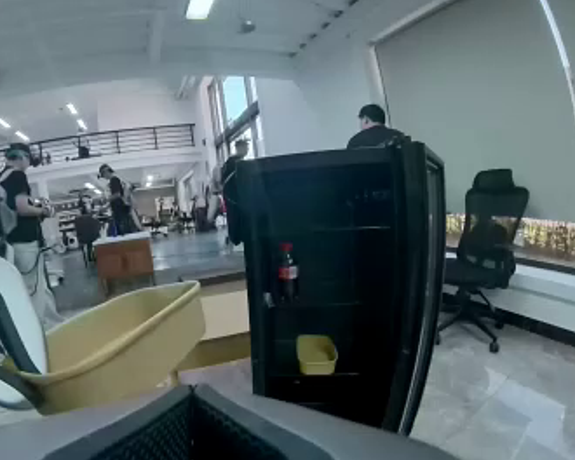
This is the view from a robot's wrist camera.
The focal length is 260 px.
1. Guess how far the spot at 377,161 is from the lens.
roughly 53.0cm
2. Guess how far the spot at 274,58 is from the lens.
roughly 302.4cm
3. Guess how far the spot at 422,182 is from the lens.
roughly 50.7cm
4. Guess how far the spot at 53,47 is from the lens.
roughly 147.9cm
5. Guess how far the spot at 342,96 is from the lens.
roughly 288.8cm
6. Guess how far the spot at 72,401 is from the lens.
roughly 9.2cm
